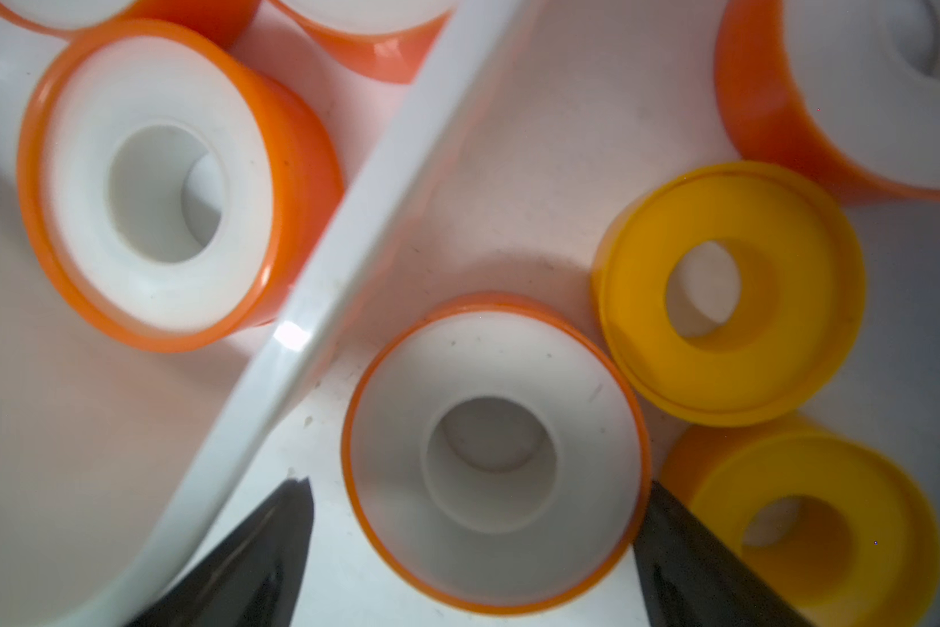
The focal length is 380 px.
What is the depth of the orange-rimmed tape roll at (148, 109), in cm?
9.1
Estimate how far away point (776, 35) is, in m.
0.076
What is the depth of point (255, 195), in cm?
8.8
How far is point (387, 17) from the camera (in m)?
0.079
